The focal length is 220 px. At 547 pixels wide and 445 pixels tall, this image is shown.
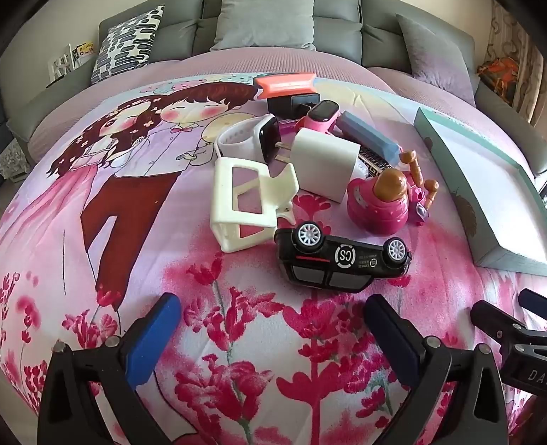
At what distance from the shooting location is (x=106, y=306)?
92 millimetres

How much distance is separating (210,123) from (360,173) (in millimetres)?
168

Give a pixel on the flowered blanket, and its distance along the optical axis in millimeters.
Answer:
(236, 344), 89 millimeters

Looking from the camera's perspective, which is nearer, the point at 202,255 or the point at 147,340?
the point at 147,340

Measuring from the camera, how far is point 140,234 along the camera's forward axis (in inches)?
4.93

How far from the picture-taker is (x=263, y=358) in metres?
0.09

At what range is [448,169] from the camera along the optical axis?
0.16 meters

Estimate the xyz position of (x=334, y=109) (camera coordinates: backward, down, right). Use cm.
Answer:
(-15.4, -9.1, 4.9)

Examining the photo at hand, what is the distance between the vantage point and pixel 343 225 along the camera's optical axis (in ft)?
0.45

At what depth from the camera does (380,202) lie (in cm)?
10.7

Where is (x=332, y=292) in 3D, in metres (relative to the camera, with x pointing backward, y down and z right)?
(-0.108, 0.037, 0.031)

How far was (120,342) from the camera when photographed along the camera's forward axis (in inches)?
2.32

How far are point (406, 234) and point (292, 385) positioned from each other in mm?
122

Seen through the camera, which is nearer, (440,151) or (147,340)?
(147,340)

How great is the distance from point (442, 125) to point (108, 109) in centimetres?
55.5

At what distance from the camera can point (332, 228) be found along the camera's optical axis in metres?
0.14

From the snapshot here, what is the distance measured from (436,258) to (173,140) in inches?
10.12

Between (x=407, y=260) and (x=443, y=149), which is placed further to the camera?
(x=443, y=149)

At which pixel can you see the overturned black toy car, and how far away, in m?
(339, 258), 0.092 m
